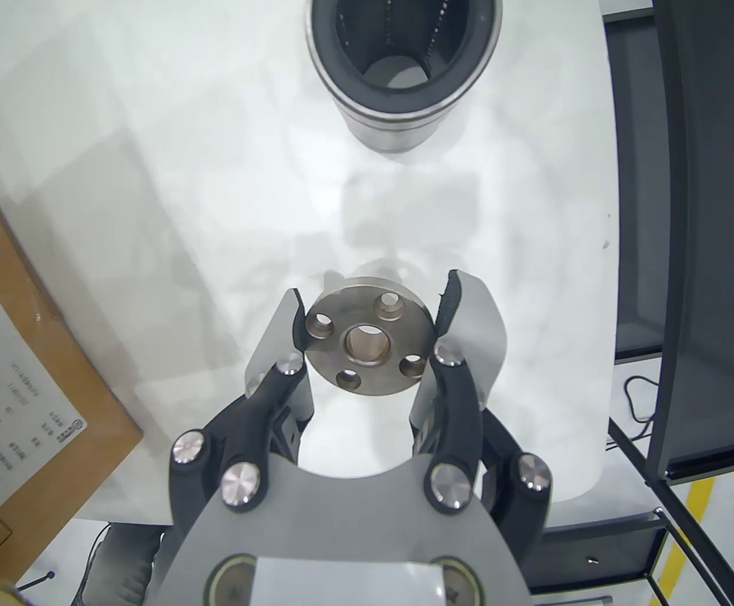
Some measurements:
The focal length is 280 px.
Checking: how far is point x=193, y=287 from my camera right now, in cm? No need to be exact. 18 cm
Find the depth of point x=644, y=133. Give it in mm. 583 mm
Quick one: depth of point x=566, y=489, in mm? 219 mm
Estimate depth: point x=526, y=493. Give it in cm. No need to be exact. 7 cm
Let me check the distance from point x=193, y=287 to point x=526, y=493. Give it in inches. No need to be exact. 8 in
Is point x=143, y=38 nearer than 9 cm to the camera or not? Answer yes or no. no
